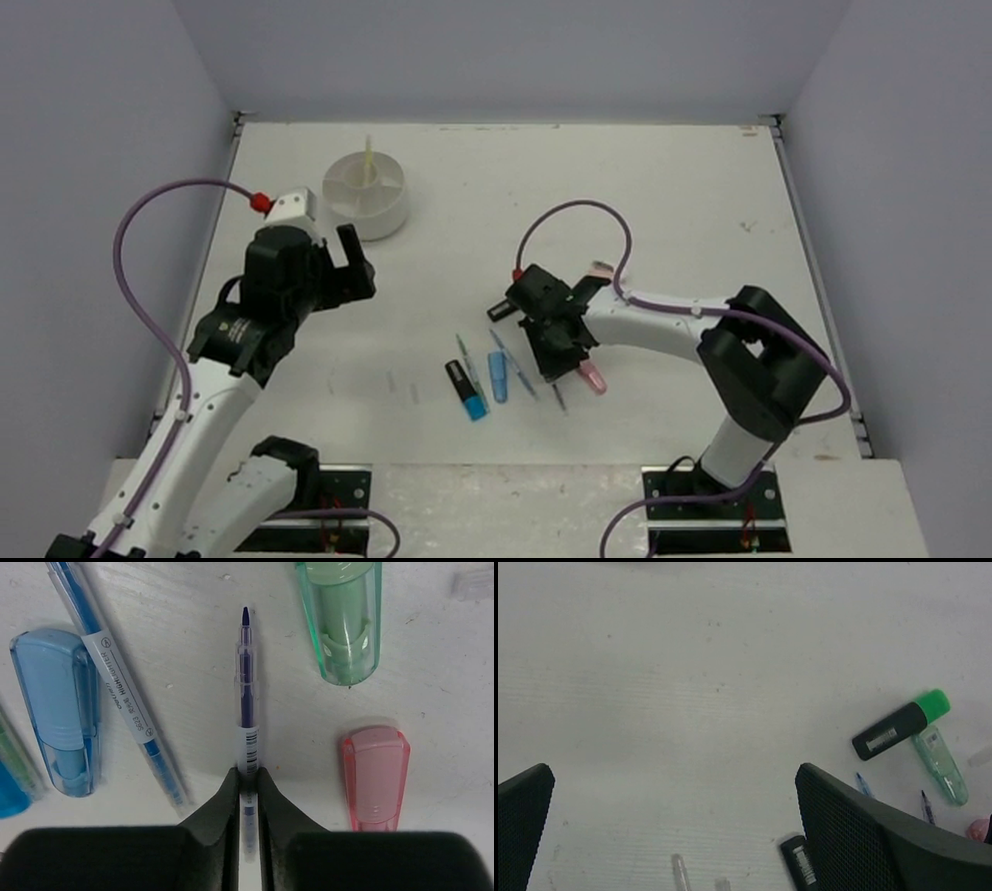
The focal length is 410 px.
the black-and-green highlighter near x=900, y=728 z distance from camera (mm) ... 375
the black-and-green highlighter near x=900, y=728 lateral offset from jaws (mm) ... right: 202
